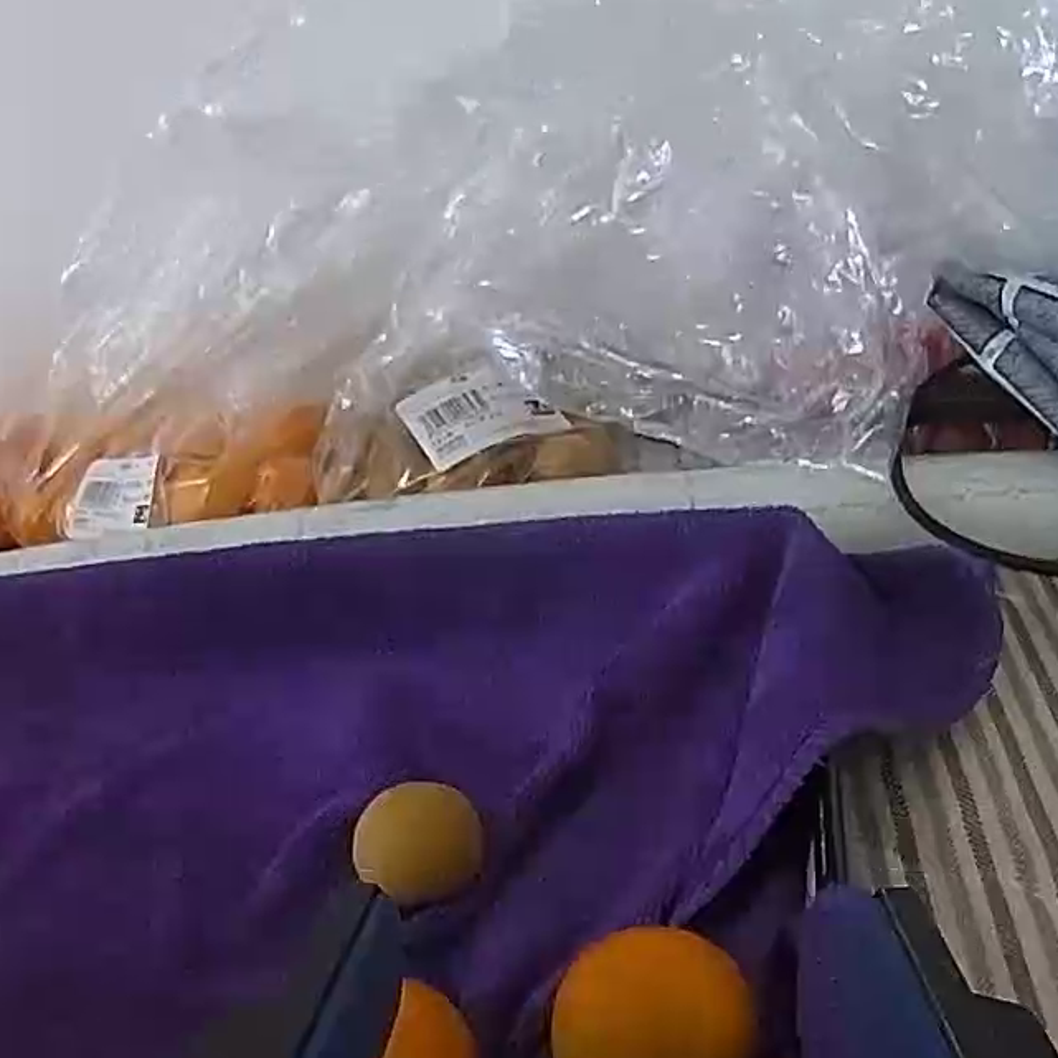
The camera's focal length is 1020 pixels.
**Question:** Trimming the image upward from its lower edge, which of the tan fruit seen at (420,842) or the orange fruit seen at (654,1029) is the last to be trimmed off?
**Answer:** the tan fruit

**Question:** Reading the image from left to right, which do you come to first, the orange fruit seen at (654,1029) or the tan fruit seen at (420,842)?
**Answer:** the tan fruit

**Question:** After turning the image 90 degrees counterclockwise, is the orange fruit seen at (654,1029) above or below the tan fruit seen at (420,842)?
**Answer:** above

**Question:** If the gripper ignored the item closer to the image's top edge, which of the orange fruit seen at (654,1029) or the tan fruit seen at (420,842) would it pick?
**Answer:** the orange fruit

